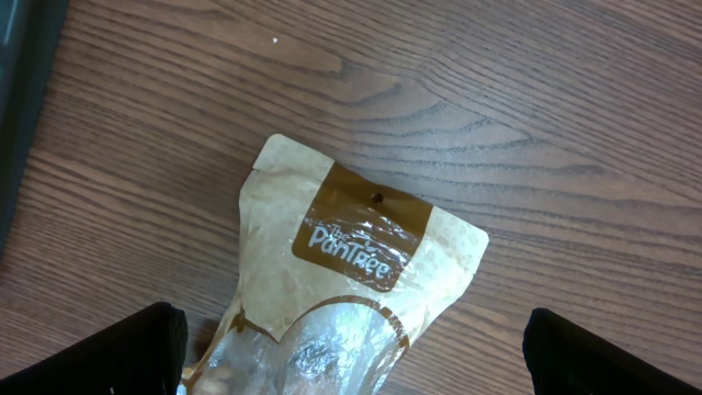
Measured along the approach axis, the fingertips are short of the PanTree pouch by 108 mm.
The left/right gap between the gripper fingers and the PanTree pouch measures 4 mm right.
